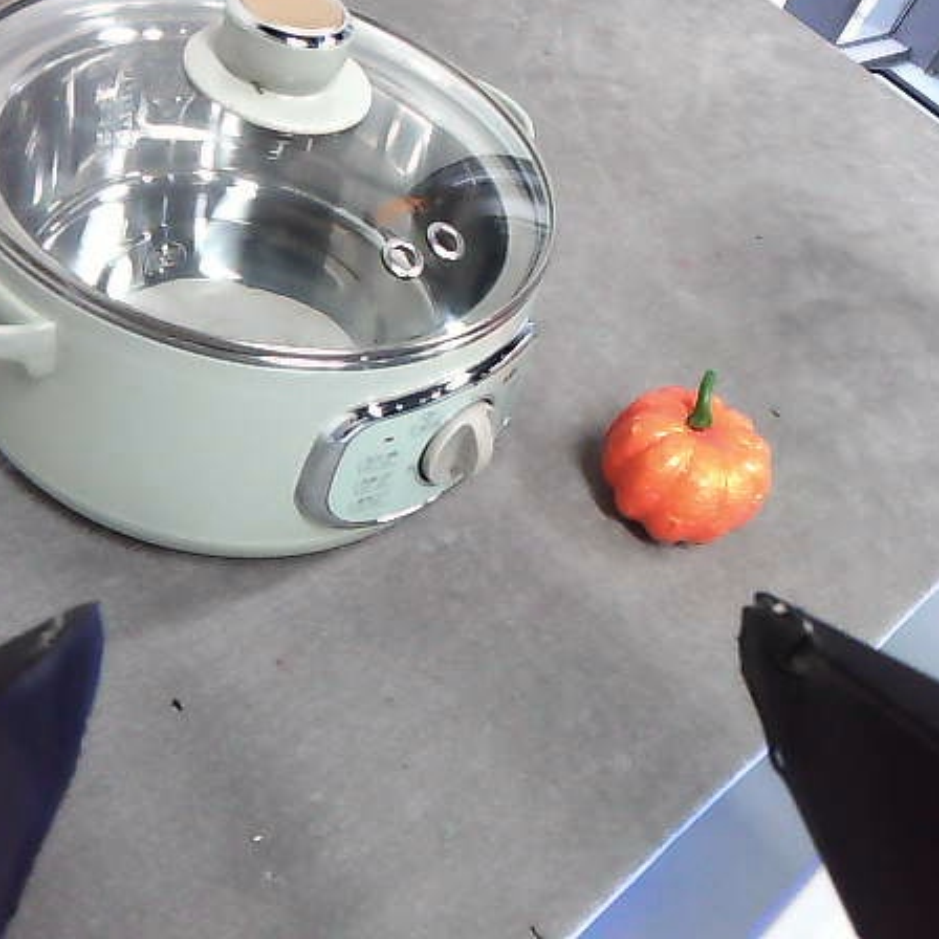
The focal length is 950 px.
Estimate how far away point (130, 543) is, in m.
0.406
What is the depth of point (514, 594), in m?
0.441
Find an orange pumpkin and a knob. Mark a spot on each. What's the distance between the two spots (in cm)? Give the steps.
Orange pumpkin: pixel (684, 455), depth ≈ 45.0 cm
Knob: pixel (460, 451), depth ≈ 37.5 cm
Difference across the image ≈ 10.9 cm
Depth difference = 45.0 − 37.5 = 7.5 cm
Straight-line distance = √(difference across the image² + depth difference²) = √(10.9² + 7.5²) = 13.2 cm
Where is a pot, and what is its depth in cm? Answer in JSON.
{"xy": [235, 231], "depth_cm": 48.8}
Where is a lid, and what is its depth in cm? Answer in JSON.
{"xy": [376, 242], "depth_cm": 47.7}
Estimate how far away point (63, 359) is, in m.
0.321
